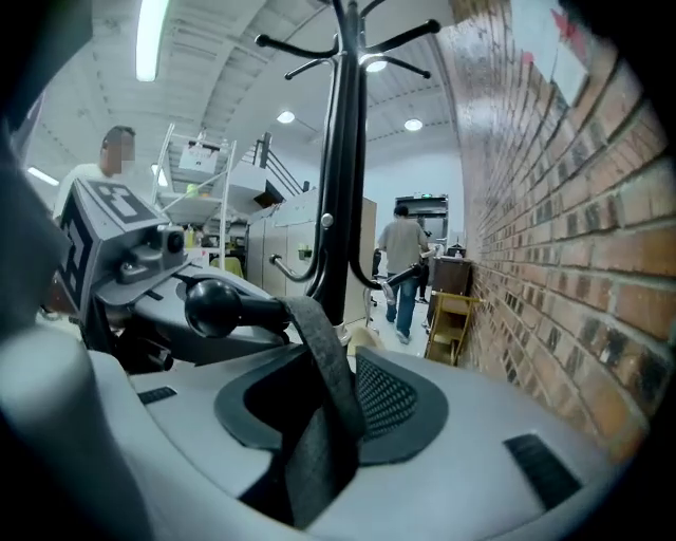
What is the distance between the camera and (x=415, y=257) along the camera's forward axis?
1.939m

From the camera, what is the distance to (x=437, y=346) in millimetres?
1466

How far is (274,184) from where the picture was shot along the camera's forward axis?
3.492 metres

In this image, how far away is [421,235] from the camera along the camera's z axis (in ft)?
6.257

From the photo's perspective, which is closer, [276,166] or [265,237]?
[265,237]

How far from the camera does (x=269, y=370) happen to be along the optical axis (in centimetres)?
6.4

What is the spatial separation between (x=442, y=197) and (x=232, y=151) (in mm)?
4646

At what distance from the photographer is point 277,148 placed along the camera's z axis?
11.912 ft

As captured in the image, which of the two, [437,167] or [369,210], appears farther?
[437,167]

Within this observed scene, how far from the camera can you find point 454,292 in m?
1.545

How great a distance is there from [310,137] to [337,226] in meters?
5.838

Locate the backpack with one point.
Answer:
(330, 378)

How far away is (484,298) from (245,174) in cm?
409.1

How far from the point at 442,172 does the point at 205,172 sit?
5.114 metres

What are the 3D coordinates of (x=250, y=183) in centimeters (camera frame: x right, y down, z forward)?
(-179.7, -180.8, 289.3)

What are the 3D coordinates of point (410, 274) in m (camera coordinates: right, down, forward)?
(0.109, 0.008, 0.222)

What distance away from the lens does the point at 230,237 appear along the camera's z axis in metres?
3.545

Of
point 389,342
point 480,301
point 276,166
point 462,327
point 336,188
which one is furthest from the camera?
point 276,166
